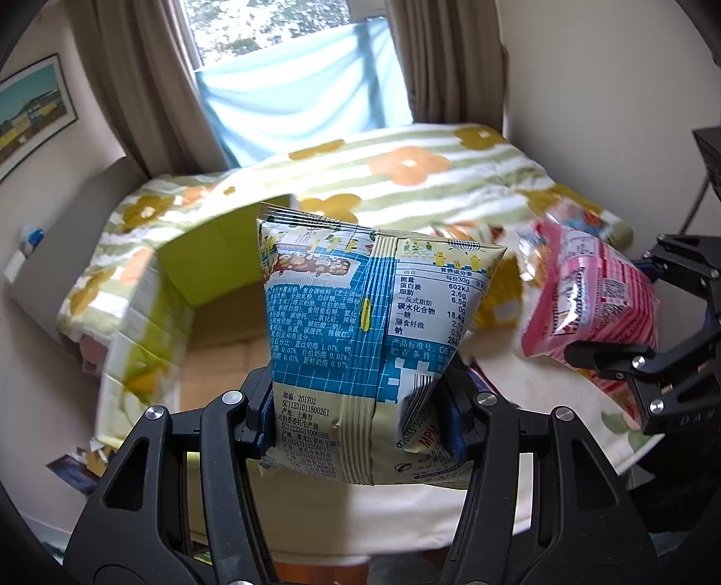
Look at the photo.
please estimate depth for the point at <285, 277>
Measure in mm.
About 107 millimetres.
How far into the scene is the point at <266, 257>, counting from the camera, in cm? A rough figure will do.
About 12 centimetres.
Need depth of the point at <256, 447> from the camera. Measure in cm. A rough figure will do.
About 7 centimetres.
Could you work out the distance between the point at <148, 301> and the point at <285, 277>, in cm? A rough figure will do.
About 34 centimetres.
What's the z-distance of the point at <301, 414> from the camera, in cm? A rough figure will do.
About 8 centimetres.
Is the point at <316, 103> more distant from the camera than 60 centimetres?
Yes.
